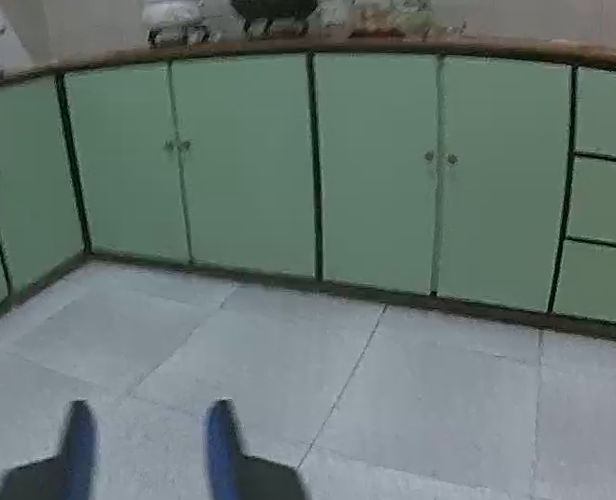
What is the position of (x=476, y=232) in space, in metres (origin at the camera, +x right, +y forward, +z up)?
(0.481, 1.580, 0.053)

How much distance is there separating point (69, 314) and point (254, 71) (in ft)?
3.174

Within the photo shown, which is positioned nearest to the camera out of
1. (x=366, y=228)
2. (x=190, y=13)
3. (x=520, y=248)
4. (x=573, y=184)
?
(x=573, y=184)

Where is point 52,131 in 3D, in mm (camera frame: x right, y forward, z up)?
(-882, 1857, 434)

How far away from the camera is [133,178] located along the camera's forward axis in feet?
6.285

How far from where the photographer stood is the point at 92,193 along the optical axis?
2009 millimetres

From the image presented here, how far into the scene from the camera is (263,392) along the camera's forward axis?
4.529 feet

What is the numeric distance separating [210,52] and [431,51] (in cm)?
65.6

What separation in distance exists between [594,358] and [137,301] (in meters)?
1.438

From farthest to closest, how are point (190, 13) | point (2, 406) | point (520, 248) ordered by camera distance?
point (190, 13) → point (520, 248) → point (2, 406)

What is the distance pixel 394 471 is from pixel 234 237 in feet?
3.270

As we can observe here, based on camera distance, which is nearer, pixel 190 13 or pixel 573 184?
pixel 573 184

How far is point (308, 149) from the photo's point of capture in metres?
1.661

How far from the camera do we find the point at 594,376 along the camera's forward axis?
1393 millimetres

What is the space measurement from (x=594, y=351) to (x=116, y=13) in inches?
87.42

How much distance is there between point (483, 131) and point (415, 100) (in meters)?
0.200

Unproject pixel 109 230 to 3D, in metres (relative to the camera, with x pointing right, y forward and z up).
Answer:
(-0.732, 2.044, 0.077)

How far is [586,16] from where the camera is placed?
1.679 meters

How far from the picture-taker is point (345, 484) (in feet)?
3.578

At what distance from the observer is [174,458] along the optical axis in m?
1.154

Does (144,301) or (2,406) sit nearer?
(2,406)

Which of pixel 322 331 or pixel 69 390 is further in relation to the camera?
pixel 322 331

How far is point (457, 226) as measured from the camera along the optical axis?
159.6cm
